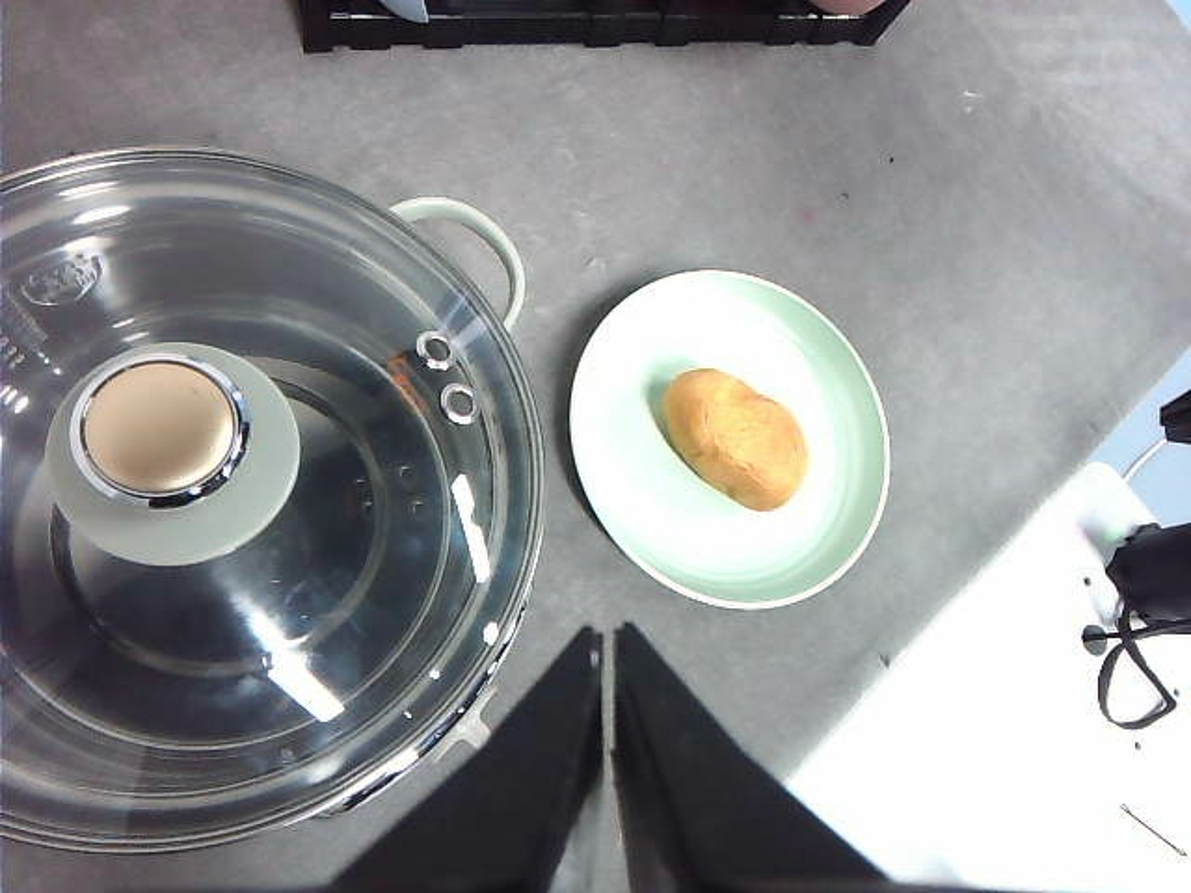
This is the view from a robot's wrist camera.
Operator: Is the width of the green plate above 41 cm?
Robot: No
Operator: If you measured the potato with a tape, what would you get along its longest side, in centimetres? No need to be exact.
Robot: 9
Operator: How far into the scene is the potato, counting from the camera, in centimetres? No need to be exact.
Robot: 46
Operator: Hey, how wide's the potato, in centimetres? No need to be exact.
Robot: 6
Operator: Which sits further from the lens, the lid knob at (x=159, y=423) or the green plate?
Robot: green plate
